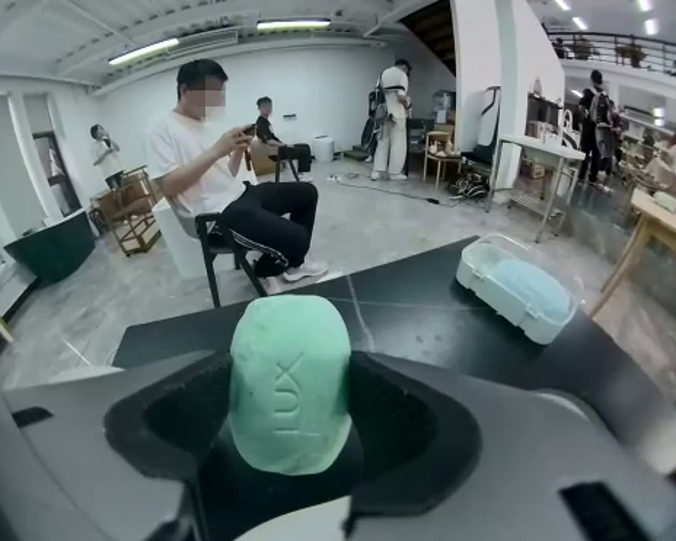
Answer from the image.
Query: Estimate the extra distance from the camera to the point at 447,181 compared with the point at 484,292. Answer in mm. Return JSON.
Result: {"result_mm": 2775}
Query: Is the point at 423,267 set back farther from the camera than the table at 410,302? Return JSON.
Result: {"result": true}
Query: The point at 475,362 is how far from the camera? Answer in mm. Return JSON.
Result: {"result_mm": 177}
Query: What is the distance between the camera and the point at 112,296? Answer in mm. Return JSON.
Result: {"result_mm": 1187}
Query: From this vantage point, how far off is the point at 214,204? Answer in mm. Return JSON.
Result: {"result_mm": 839}
Query: Calculate the distance from the point at 447,181 to the point at 214,204. Answer in mm. Return JSON.
Result: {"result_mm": 3220}
Query: Range to the point at 341,293? Answer in mm. Return JSON.
Result: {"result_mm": 237}
